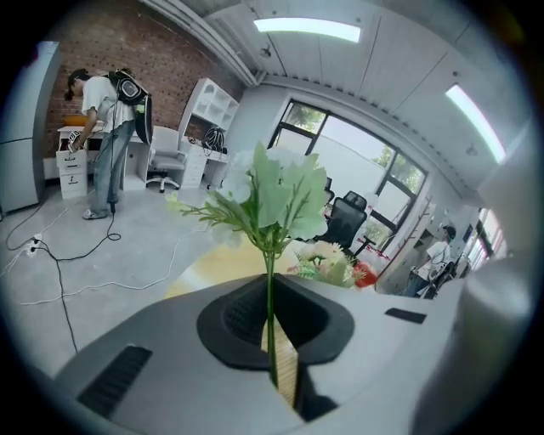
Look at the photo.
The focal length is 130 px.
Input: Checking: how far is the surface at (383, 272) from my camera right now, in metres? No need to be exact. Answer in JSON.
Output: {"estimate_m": 1.4}
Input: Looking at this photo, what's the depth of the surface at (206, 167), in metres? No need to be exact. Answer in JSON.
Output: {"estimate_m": 2.6}
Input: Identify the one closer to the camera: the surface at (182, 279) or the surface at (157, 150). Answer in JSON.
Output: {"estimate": "surface at (182, 279)"}
